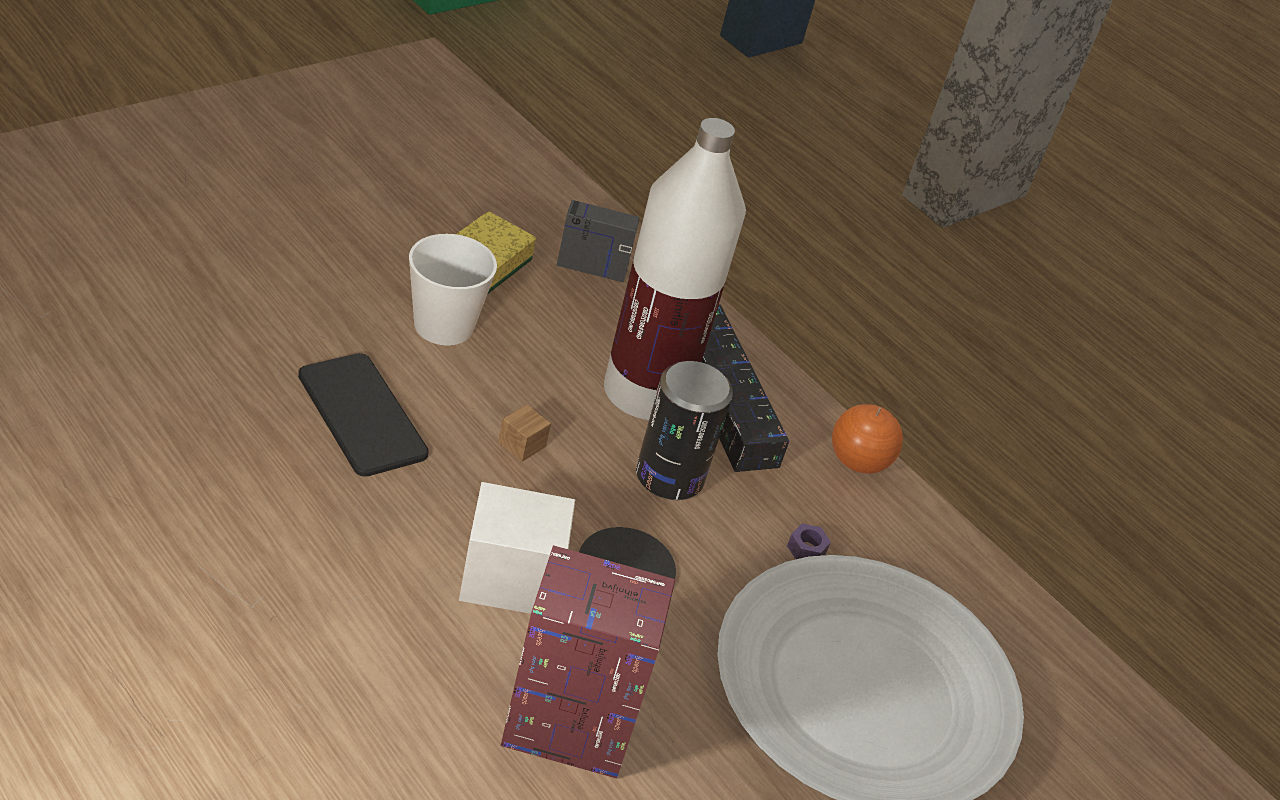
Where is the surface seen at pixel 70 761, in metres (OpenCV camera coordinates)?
(-0.414, 0.262, 1.122)

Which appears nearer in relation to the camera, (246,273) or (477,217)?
(246,273)

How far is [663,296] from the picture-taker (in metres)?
1.405

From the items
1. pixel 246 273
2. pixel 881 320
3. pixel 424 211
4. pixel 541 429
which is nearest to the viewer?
pixel 541 429

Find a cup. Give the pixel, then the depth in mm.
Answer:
(451, 268), 1543 mm

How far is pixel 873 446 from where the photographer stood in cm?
146.8

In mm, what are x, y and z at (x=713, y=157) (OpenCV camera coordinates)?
(63, -209, 1334)

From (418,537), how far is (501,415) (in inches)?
7.00

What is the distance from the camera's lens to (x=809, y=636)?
134.0 cm

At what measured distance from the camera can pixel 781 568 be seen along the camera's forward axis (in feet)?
4.487

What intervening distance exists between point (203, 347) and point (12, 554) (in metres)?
0.292

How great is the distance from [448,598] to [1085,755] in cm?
55.5

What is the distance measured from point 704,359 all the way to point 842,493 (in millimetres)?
190

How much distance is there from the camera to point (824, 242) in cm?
336.1

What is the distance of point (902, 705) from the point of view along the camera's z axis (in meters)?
1.305

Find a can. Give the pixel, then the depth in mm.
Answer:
[683,430], 1368 mm

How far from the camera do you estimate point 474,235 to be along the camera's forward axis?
1614mm

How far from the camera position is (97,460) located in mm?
1334

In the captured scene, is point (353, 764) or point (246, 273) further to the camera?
point (246, 273)
